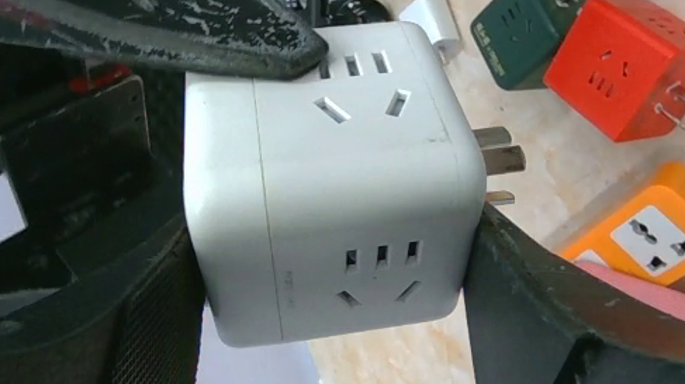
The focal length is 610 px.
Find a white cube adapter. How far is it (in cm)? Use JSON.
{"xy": [334, 163], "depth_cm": 11.3}
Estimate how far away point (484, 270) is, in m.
0.122
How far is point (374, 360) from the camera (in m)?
0.638
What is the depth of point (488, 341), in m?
0.119
